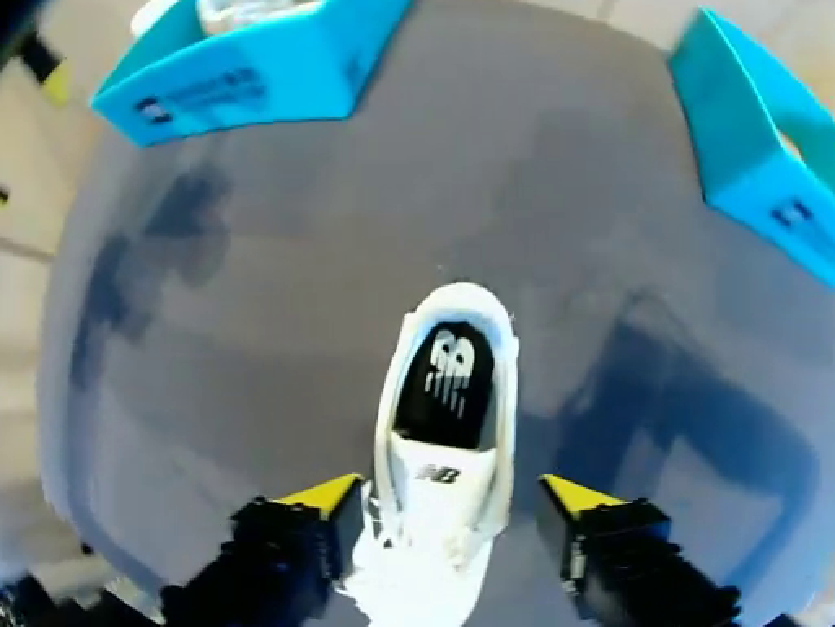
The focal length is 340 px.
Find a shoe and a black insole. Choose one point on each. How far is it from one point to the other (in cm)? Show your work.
Shoe: pixel (438, 494), depth ≈ 17.3 cm
Black insole: pixel (446, 393), depth ≈ 23.5 cm
Difference in the image plane ≈ 4.8 cm
Depth difference = 23.5 - 17.3 = 6.2 cm
Straight-line distance = sqrt(difference in the image plane^2 + depth difference^2) = sqrt(4.8^2 + 6.2^2) = 7.8 cm
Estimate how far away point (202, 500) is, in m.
0.259
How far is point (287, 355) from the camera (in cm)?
27.1
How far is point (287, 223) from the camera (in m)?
0.276
